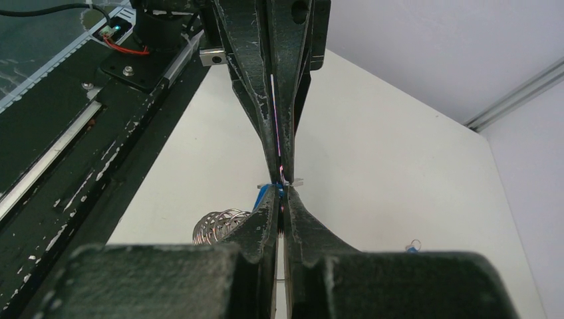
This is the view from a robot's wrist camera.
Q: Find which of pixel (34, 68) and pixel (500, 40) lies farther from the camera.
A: pixel (500, 40)
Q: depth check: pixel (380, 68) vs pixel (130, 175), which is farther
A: pixel (380, 68)
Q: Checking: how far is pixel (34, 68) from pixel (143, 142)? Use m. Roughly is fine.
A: about 0.15 metres
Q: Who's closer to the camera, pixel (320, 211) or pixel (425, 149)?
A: pixel (320, 211)
